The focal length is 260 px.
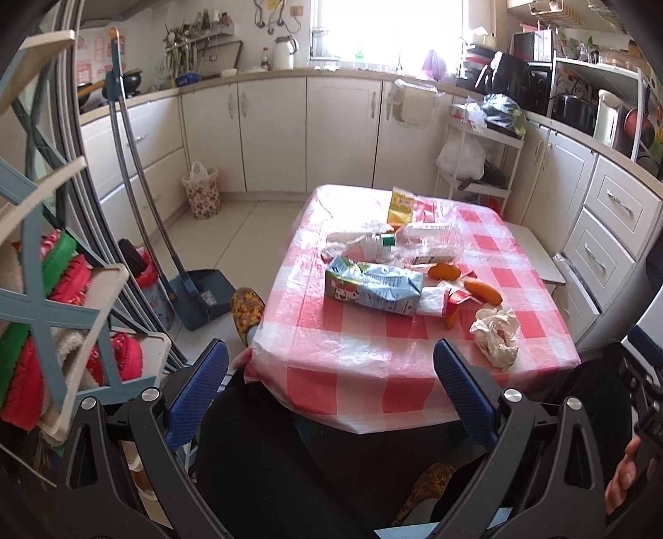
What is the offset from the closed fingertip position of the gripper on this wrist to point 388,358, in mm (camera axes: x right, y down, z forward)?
(67, 67, 144)

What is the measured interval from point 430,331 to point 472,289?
115 mm

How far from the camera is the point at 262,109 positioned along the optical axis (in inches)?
43.75

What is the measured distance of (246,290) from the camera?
0.732 m

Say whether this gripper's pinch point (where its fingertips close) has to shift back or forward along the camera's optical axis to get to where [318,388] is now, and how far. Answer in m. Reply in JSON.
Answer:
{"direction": "forward", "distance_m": 0.131}

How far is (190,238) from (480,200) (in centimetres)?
157.4

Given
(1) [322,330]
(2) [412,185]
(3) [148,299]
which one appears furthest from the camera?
(2) [412,185]

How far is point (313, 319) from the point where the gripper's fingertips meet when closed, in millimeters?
187

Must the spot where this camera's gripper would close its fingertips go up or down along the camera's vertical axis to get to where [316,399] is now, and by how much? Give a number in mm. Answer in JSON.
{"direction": "down", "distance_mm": 110}

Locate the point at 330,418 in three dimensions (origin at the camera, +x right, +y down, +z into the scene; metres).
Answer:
(0.001, 0.165, 0.249)

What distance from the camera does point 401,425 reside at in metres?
0.252

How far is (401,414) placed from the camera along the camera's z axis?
261 millimetres

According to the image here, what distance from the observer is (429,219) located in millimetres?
504

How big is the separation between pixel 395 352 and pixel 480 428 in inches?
8.88

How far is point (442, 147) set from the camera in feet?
3.677

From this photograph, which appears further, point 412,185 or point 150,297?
point 412,185

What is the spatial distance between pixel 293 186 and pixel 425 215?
3.451 feet

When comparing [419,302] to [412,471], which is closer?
[419,302]

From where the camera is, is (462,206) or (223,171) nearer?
(462,206)

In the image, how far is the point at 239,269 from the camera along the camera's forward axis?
1.040 meters

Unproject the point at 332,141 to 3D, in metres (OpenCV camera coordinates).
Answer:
(0.015, -0.670, 1.215)

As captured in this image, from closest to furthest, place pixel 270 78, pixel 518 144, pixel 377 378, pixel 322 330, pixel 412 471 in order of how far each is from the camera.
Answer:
pixel 377 378
pixel 322 330
pixel 412 471
pixel 518 144
pixel 270 78

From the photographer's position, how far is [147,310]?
513 mm

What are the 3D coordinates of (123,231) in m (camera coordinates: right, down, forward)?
(-0.944, -0.176, 0.876)

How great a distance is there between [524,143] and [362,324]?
4.228 feet

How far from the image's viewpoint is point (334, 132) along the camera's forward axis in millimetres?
1185

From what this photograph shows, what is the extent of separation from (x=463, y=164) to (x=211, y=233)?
4.222 feet
